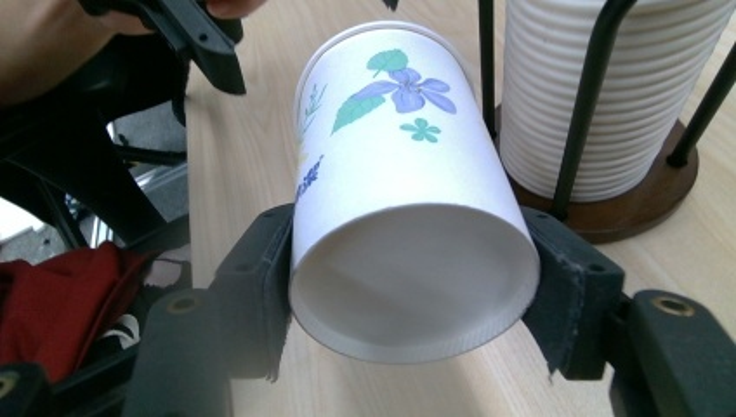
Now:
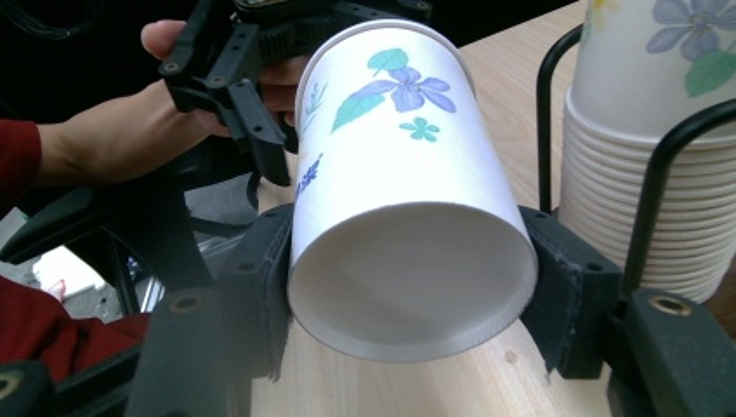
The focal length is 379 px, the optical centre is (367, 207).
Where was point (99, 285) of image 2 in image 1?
[38, 227]
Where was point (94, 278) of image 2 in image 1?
[29, 220]
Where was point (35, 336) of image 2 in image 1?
out of view
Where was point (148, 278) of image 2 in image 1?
[92, 215]
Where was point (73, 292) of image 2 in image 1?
[10, 236]
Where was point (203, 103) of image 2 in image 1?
moved
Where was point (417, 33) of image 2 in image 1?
moved
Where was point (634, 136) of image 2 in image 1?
[579, 0]
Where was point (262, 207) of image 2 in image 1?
[192, 124]
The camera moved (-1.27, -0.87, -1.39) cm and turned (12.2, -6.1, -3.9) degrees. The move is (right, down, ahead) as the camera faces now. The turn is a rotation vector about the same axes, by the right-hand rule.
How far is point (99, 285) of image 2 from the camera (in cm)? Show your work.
Match in image 1: (38, 227)
Lens distortion: small
Corrected for the turn = (38, 227) rotated by (-12.2, 6.1, 3.9) degrees = (92, 285)
Shift in x = 92 - 99 = -7 px, too small to triangulate
Depth ≈ 132.7 cm
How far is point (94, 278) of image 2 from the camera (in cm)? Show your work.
Match in image 1: (29, 220)
Lens distortion: small
Corrected for the turn = (29, 220) rotated by (-12.2, 6.1, 3.9) degrees = (86, 277)
Shift in x = 86 - 94 = -8 px, too small to triangulate
Depth ≈ 131.5 cm
